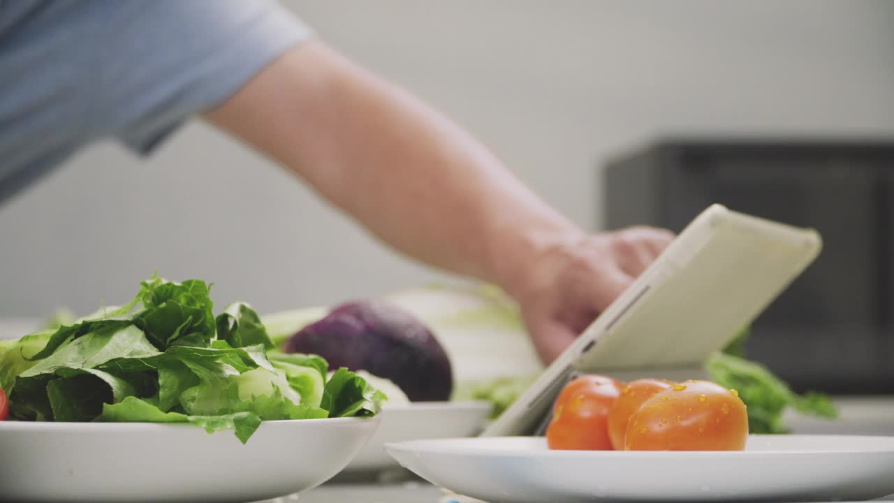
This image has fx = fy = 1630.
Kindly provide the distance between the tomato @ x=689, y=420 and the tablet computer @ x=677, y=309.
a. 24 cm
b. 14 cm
a. 24 cm
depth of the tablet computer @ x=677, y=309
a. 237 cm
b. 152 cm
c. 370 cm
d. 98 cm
d. 98 cm
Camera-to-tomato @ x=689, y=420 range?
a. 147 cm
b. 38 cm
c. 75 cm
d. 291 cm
c. 75 cm
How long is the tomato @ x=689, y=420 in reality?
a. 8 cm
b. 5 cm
b. 5 cm
